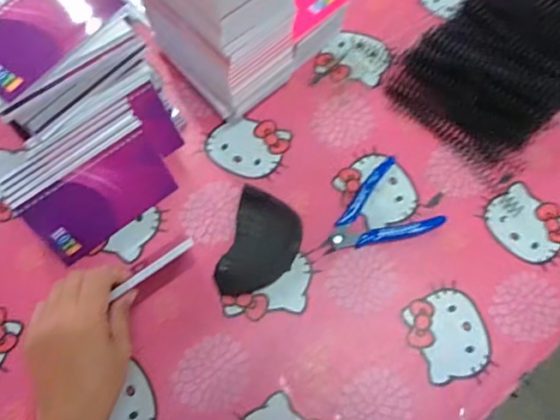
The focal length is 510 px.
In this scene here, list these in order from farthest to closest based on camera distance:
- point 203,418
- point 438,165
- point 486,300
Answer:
point 438,165 > point 486,300 > point 203,418

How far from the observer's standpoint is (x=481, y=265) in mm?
494

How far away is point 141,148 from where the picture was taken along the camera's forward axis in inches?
19.53

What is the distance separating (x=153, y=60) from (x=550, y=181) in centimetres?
44.7

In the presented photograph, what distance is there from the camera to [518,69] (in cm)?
51.9

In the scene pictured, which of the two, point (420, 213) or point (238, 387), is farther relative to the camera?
point (420, 213)

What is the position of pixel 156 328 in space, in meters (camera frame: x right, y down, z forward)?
(-0.112, 0.107, 0.460)

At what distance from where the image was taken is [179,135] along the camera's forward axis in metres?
0.53

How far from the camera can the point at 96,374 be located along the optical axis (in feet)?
1.18

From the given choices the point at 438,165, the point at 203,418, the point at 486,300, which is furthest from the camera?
the point at 438,165

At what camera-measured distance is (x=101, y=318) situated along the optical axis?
0.37 meters

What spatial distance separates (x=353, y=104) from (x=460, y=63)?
119 millimetres

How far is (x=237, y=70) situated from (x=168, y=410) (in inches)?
12.01

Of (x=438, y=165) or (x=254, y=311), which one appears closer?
(x=254, y=311)

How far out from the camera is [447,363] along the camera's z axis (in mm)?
457

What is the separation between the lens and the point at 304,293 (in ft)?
1.57

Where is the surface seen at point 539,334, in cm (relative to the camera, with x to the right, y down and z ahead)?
(24.0, 11.5, 47.1)

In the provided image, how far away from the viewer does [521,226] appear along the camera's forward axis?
20.00 inches

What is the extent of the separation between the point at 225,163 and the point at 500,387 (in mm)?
334

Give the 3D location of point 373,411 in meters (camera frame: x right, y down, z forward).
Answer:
(0.081, 0.175, 0.442)

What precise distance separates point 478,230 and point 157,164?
328 millimetres

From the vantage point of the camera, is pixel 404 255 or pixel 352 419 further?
pixel 404 255

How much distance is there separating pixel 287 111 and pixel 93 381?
1.091 ft
